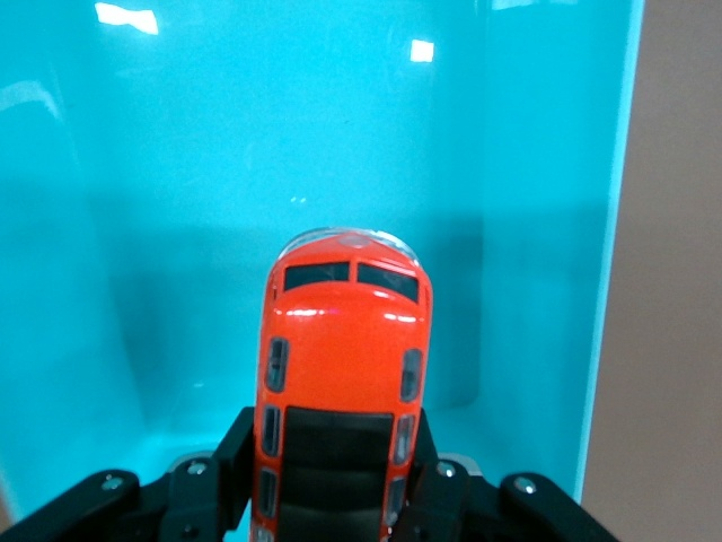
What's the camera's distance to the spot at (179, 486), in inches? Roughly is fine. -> approx. 4 in
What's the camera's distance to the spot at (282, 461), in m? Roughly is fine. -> approx. 0.11 m
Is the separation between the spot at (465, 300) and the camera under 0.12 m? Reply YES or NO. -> NO
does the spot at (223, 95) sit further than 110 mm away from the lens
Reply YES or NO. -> YES
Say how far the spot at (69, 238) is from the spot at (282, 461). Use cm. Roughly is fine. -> approx. 17 cm
